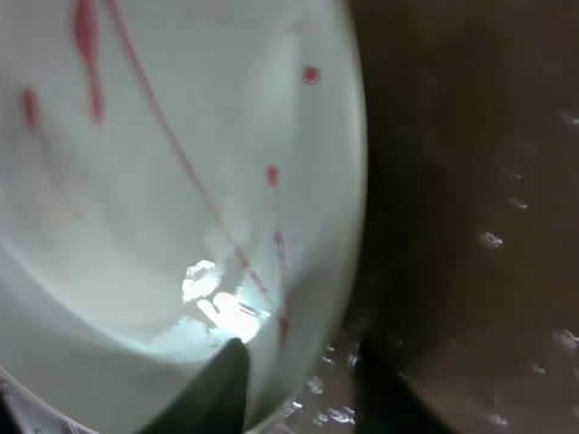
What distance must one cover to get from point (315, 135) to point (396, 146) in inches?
0.67

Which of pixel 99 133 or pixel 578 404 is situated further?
pixel 99 133

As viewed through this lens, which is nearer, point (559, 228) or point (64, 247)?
point (559, 228)

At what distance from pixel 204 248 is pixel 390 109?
5.8 cm

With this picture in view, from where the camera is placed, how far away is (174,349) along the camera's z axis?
121mm

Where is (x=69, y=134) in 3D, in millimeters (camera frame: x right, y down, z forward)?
(-64, -24, 115)

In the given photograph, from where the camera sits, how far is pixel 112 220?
0.12m

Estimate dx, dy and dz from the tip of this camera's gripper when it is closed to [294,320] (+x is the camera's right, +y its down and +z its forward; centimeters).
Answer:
(-0.1, -0.9, 0.3)

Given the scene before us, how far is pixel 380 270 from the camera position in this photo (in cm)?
9.1

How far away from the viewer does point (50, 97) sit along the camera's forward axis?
11.3 centimetres

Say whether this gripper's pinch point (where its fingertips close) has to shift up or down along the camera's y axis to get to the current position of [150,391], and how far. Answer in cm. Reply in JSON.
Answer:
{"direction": "down", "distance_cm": 2.2}

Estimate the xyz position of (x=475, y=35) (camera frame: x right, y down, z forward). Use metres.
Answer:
(0.034, -0.033, 0.069)

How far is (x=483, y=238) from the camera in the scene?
0.259 ft

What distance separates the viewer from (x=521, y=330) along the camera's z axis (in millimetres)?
81

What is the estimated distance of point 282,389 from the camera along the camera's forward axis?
0.342ft

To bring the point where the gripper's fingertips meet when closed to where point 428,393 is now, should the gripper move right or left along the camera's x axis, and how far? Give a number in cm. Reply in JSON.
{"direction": "right", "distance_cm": 3.3}

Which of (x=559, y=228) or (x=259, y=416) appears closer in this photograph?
(x=559, y=228)

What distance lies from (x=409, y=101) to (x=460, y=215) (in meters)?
0.03

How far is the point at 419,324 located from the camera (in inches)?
3.60

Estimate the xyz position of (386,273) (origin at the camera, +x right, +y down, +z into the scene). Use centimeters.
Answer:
(2.3, 1.3, 9.1)

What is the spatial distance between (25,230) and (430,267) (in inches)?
5.41

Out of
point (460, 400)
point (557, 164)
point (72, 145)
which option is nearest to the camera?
point (557, 164)

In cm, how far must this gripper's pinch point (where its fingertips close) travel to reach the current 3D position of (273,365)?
1.2

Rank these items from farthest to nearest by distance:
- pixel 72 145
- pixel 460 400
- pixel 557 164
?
pixel 72 145, pixel 460 400, pixel 557 164

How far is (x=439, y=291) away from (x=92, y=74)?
10.2 cm

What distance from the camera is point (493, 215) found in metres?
0.08

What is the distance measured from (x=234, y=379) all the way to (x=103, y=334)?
0.08 m
